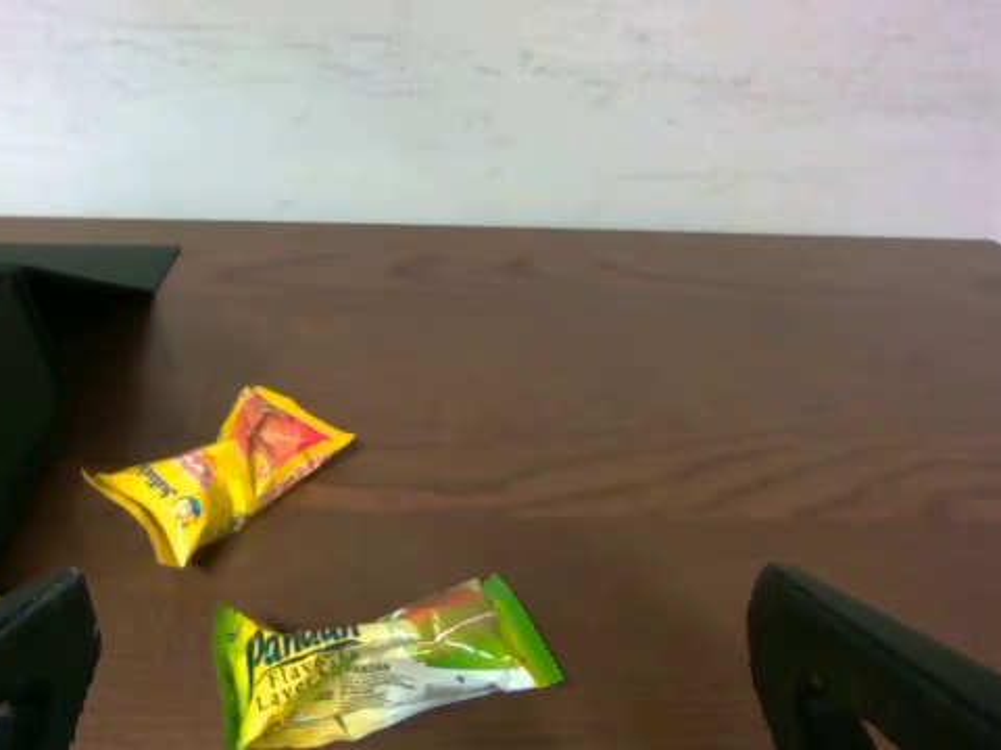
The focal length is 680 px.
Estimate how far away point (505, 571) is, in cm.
29.9
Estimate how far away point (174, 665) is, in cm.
25.8
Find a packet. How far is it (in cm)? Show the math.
Pixel: (318, 686)
Endpoints: (220, 680), (546, 646)
Size in the image = sqrt((546 - 220)**2 + (680 - 646)**2) = 328 px
Real size ~ 11.6 cm
Distance from the camera = focal length * real size / size in the image = 680 * 11.6 / 328 = 24.0 cm
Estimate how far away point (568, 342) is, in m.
0.46
